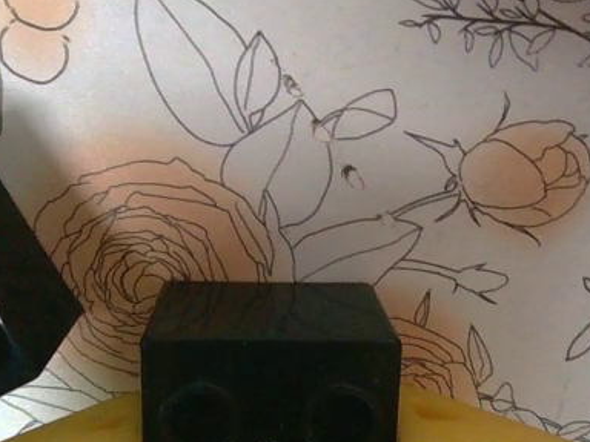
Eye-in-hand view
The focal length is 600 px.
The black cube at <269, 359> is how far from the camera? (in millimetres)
72 mm.
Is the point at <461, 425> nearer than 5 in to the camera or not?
Yes.
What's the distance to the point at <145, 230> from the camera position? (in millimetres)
87 mm.
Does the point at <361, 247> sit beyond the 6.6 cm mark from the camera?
Yes.
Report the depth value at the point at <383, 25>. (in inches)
3.2 in.
